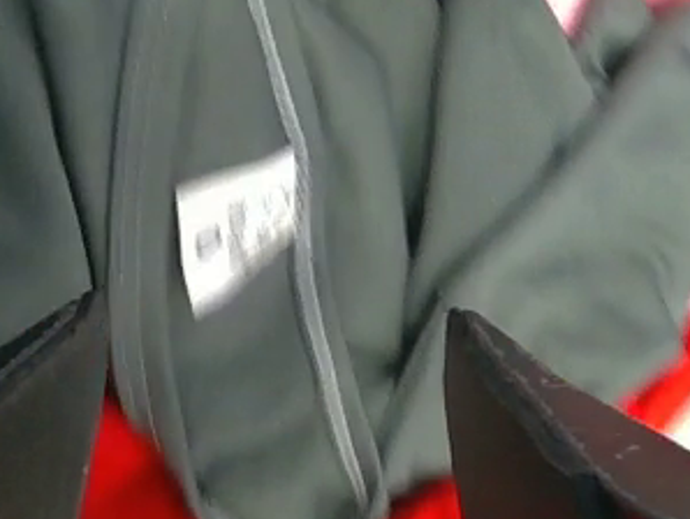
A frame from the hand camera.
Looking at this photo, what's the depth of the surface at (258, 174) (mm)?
approx. 184 mm
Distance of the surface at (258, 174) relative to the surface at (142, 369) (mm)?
approx. 47 mm
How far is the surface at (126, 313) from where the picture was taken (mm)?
approx. 181 mm
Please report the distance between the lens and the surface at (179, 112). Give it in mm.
approx. 171 mm
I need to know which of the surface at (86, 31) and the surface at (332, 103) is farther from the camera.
the surface at (332, 103)
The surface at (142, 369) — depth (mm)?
approx. 189 mm
